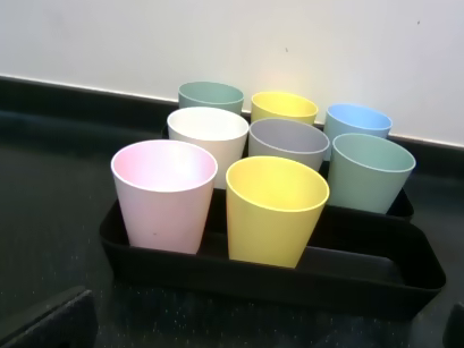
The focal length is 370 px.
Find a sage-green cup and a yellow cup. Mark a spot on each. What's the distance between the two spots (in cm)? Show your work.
Sage-green cup: pixel (359, 189), depth ≈ 32.8 cm
Yellow cup: pixel (278, 192), depth ≈ 30.1 cm
Gap in the image plane ≈ 7.4 cm
Depth gap = 32.8 - 30.1 = 2.7 cm
Straight-line distance = √(gap in the image plane² + depth gap²) = √(7.4² + 2.7²) = 7.9 cm
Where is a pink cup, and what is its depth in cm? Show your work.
Location: (165, 169)
Opposite edges: (153, 249), (167, 141)
Size in pixels = √((167 - 153)² + (249 - 141)²) = 109 px
True size ≈ 8.8 cm
Distance from the camera = focal length × true size / size in pixels = 370 × 8.8 / 109 = 29.9 cm
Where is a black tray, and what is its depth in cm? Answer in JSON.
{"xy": [379, 261], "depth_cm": 34.5}
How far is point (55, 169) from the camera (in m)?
0.401
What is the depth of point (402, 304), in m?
0.274
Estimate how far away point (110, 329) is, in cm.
25.0
